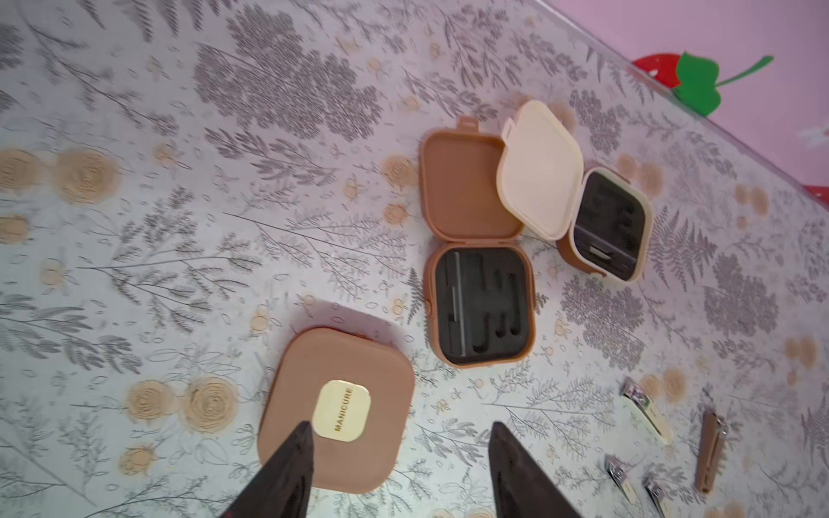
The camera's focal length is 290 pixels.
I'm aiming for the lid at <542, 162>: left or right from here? right
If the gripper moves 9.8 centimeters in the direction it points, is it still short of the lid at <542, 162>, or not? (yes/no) yes
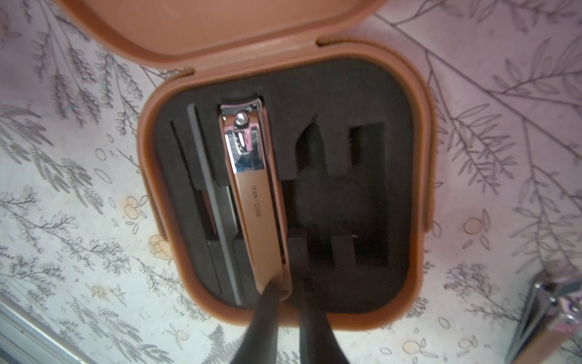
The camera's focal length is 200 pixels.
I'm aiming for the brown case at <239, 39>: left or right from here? left
